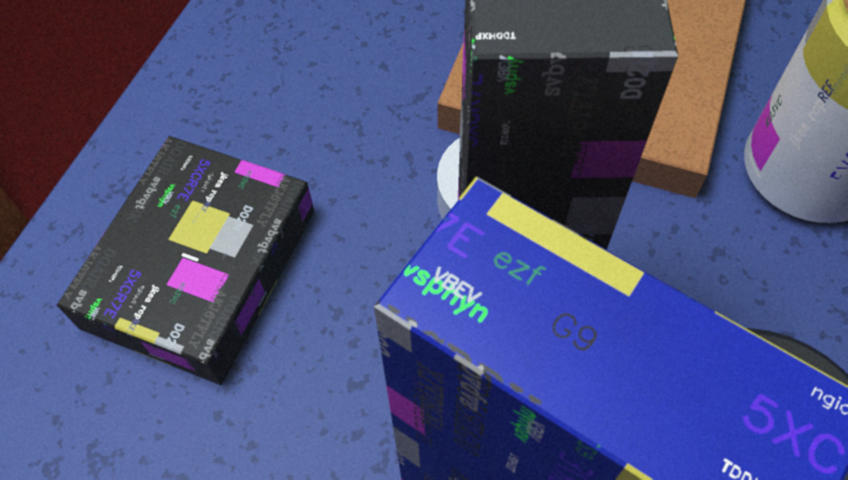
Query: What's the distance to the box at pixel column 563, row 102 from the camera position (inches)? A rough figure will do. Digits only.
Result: 8
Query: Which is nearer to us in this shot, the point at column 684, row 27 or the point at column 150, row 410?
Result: point at column 150, row 410
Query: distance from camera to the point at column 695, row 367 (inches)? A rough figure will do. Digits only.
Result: 6
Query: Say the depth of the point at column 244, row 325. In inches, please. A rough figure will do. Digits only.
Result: 14
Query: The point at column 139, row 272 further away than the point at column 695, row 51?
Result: No
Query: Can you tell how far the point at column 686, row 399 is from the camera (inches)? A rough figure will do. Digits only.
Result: 6
